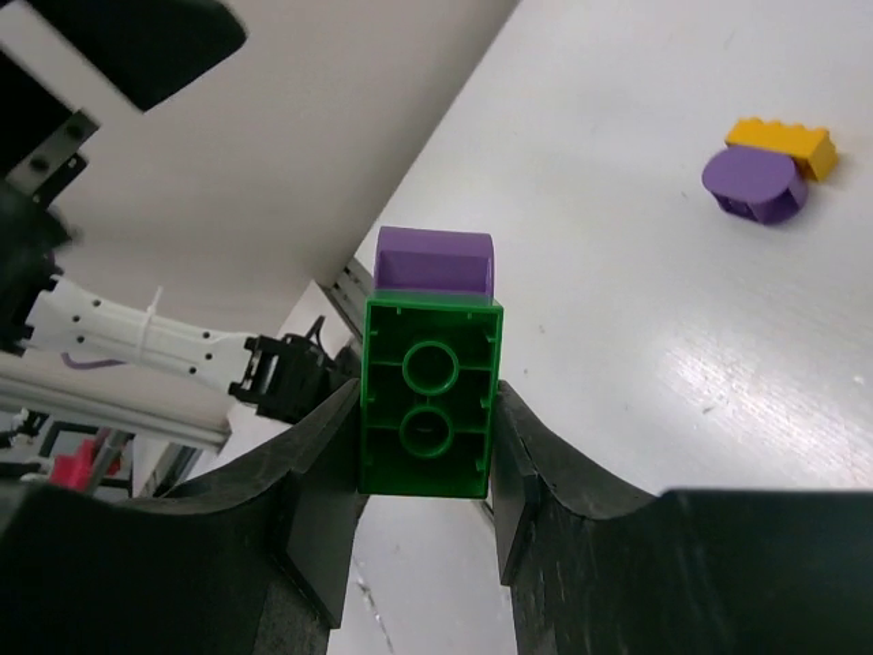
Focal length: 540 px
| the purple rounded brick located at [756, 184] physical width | 0.044 metres |
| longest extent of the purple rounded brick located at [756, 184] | 0.067 metres |
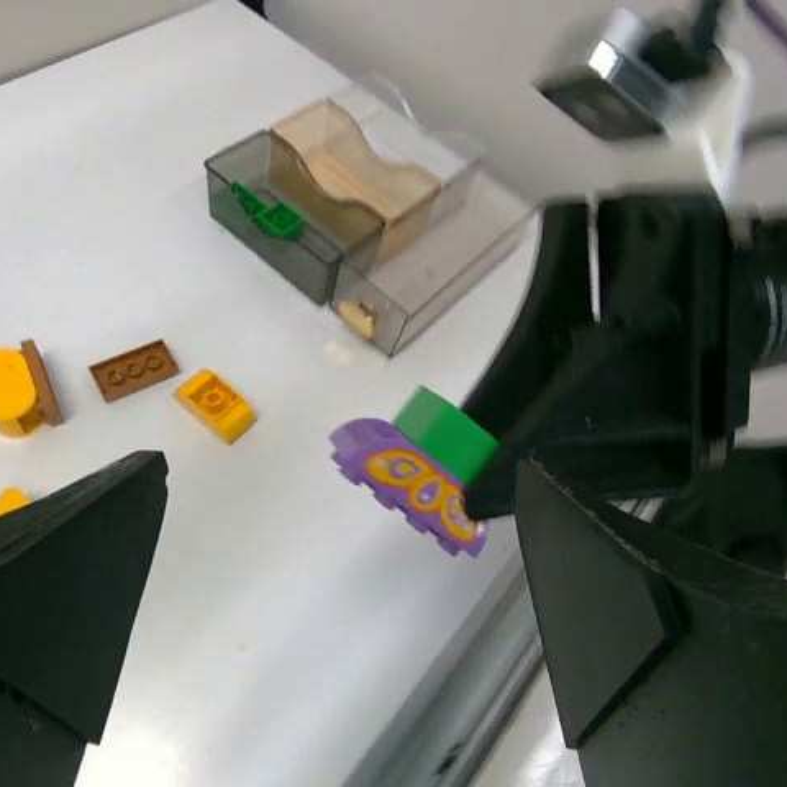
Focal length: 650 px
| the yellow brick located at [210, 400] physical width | 0.038 metres |
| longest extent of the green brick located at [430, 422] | 0.035 metres |
